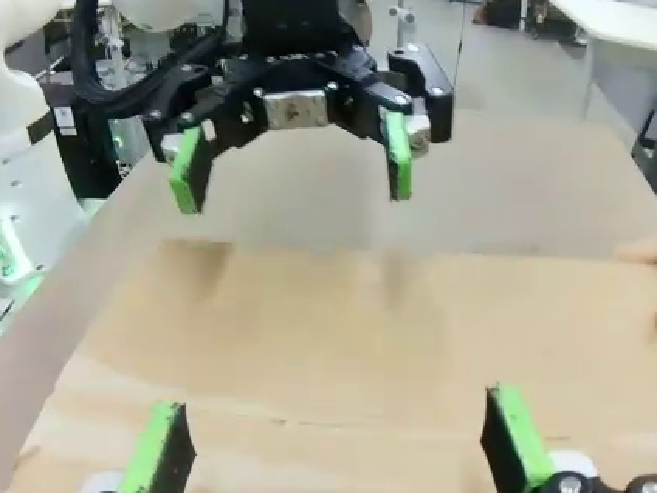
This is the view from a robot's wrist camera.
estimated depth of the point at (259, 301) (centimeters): 27.4
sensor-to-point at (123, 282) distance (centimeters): 28.8
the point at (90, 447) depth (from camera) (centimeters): 20.1
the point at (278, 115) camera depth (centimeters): 27.1
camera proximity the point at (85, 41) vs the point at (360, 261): point at (360, 261)
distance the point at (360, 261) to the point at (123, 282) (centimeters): 12.8
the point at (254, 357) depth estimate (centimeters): 24.3
